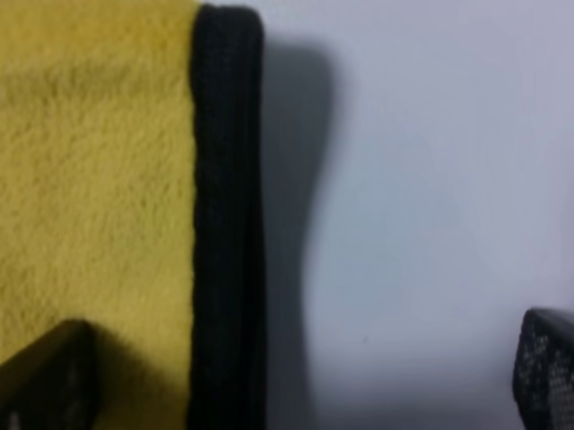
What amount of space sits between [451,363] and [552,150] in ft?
0.178

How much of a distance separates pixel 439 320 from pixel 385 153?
4.2 centimetres

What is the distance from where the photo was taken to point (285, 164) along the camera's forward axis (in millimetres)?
123

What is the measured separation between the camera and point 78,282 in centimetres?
11.6

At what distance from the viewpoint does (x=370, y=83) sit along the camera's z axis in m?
0.119

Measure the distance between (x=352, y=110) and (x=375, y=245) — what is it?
0.102 ft

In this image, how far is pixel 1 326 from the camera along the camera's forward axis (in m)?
0.118

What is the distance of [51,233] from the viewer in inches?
4.53

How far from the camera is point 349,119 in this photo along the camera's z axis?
0.121 metres

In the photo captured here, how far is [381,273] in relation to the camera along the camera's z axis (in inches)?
5.02

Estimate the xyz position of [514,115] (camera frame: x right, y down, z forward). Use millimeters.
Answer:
(49, -22, 121)

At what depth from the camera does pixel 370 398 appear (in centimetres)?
13.3

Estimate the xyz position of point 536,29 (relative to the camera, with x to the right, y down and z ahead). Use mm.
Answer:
(53, -40, 117)

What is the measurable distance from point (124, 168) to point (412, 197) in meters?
0.063

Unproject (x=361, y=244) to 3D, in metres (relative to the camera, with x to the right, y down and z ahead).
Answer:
(0.017, 0.007, 0.126)

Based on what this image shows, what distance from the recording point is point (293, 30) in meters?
0.118
